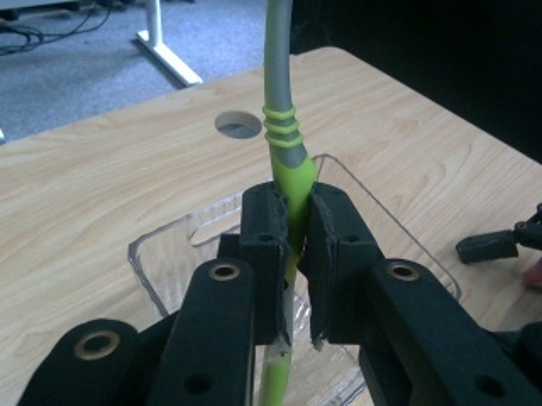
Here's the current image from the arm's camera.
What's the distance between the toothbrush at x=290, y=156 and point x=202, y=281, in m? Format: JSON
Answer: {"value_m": 0.043}
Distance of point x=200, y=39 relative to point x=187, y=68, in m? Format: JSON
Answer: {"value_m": 0.361}
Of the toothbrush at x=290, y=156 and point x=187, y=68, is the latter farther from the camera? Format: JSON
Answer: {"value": true}
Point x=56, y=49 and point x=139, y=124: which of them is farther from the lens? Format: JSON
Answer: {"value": "point x=56, y=49"}
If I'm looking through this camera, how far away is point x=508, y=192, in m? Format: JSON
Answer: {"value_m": 0.379}
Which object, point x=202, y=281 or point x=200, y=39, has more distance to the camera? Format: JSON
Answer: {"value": "point x=200, y=39"}
